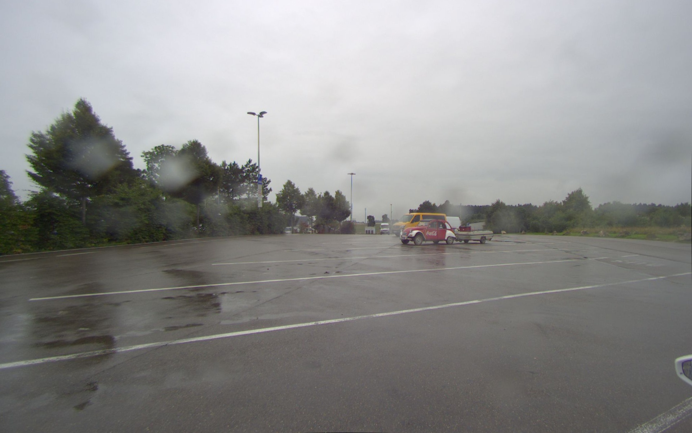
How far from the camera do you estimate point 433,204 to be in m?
55.7

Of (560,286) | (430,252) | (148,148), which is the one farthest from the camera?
(148,148)

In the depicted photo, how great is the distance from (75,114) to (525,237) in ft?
97.2

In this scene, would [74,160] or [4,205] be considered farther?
[74,160]

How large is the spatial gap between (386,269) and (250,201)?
22617mm

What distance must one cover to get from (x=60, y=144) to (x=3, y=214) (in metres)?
3.64

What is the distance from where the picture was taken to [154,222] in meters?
19.7

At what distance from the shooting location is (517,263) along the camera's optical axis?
39.3ft

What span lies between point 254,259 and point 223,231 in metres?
15.1

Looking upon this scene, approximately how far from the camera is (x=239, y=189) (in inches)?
2420

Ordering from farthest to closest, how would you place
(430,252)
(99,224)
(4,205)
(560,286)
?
(430,252)
(99,224)
(4,205)
(560,286)

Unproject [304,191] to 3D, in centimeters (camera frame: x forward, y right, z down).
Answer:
(4388, -551, -324)

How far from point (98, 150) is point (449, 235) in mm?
18939

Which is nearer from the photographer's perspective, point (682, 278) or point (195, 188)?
point (682, 278)

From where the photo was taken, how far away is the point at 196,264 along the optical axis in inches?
414

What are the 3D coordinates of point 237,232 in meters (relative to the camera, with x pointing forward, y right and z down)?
(27.74, -8.67, 0.99)

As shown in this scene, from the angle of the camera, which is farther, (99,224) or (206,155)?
(206,155)

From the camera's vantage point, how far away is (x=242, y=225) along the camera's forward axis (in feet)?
92.8

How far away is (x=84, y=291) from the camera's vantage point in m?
16.3

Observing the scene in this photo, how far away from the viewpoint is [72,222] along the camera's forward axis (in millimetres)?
15476

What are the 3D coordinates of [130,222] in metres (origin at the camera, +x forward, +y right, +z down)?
(18.35, -11.30, 0.18)

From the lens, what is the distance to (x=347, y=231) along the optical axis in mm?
58708

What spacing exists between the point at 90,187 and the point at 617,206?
9571cm
